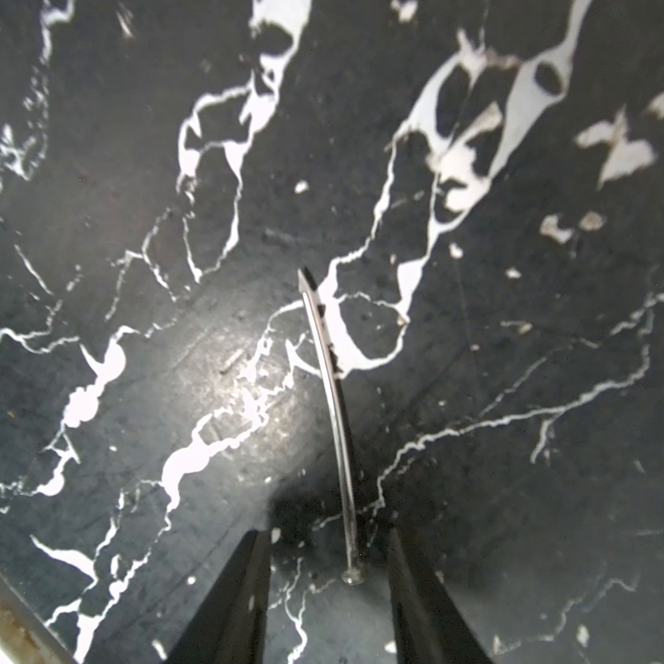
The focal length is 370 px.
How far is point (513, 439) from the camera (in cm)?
9.1
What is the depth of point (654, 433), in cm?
8.6
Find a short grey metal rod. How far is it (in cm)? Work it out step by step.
Pixel: (356, 568)
Opposite edges: (312, 283), (357, 584)
Apparent span = sqrt((357 - 312)**2 + (584 - 283)**2) = 304 px
Actual span ~ 7.6 cm
Distance = focal length * actual span / apparent span = 370 * 7.6 / 304 = 9.2 cm
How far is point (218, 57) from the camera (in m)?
0.090
